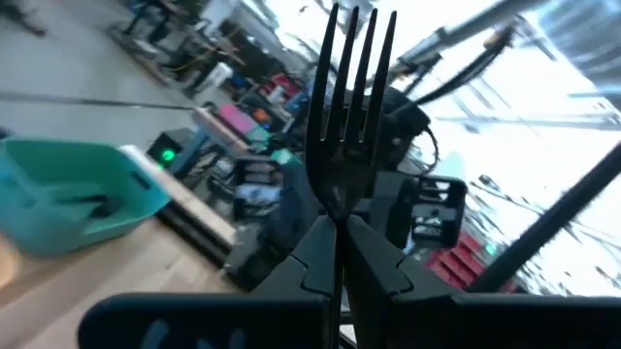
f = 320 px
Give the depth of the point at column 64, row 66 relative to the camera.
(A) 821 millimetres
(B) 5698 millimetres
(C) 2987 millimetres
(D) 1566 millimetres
C
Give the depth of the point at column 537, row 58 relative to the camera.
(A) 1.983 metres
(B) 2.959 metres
B
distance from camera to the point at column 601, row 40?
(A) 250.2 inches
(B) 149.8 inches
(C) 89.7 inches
C
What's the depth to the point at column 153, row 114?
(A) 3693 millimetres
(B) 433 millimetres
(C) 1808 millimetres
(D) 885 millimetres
A
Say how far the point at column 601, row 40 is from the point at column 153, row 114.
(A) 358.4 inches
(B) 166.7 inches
B
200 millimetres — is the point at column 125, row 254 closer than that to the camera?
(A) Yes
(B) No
B
